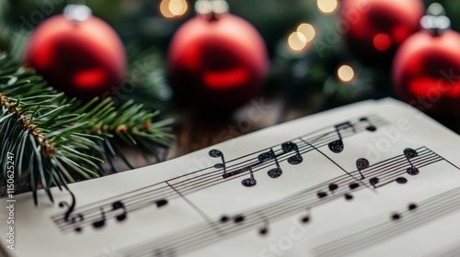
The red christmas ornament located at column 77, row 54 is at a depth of 56.7 cm.
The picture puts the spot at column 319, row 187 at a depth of 48.5 cm.
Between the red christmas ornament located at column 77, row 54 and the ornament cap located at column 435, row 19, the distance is 21.3 cm.
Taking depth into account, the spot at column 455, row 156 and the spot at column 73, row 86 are 22.0 cm apart.
